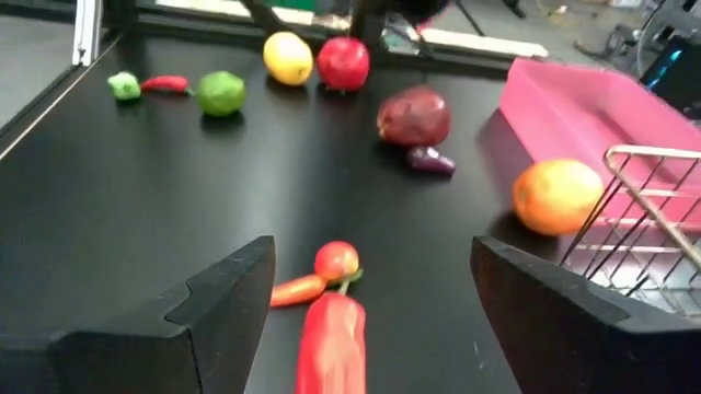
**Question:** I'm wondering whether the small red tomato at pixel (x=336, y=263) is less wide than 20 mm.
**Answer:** Nope.

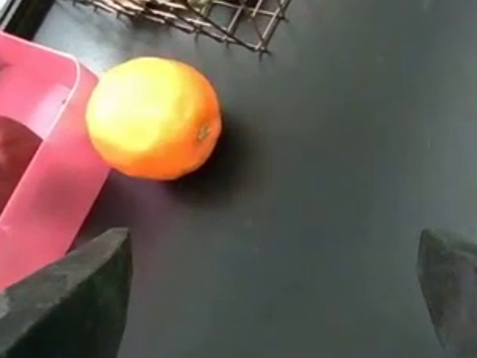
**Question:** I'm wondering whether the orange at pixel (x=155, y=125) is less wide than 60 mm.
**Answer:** Nope.

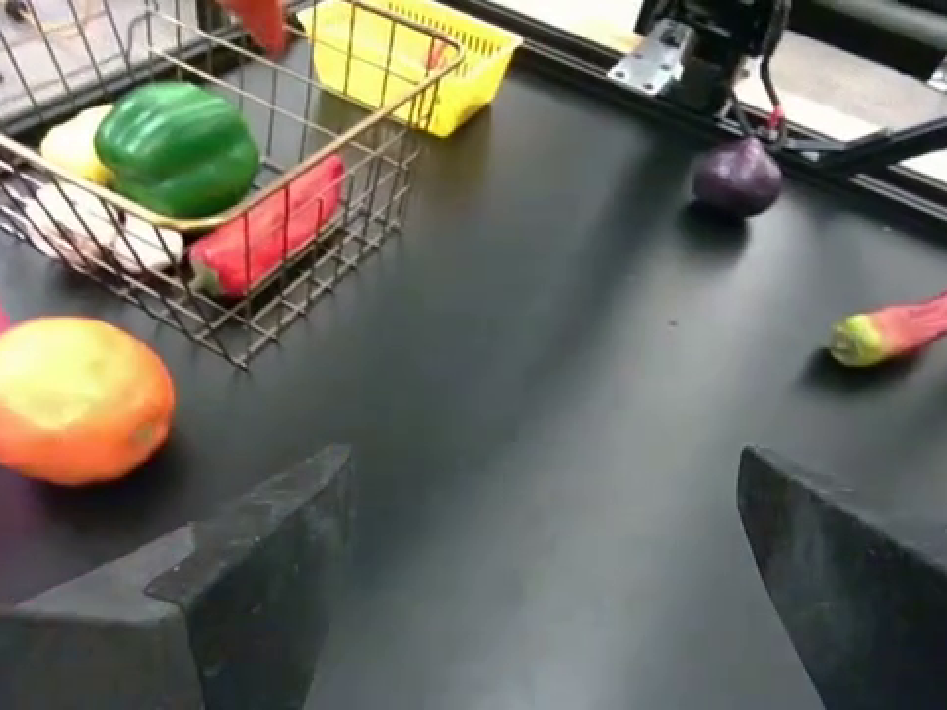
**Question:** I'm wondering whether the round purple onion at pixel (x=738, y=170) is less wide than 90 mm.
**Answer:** Yep.

